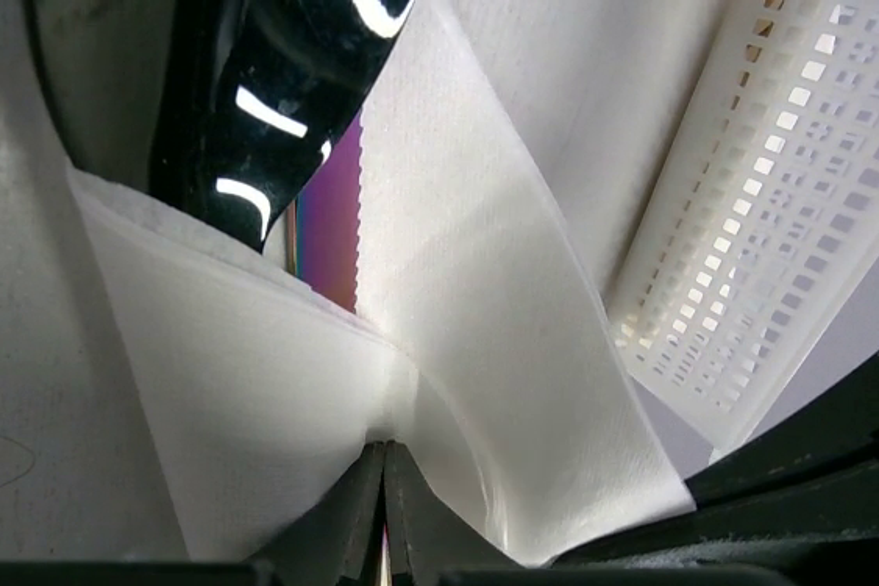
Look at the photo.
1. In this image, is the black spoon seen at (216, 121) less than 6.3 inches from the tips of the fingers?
Yes.
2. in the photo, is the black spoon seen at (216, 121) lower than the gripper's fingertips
No.
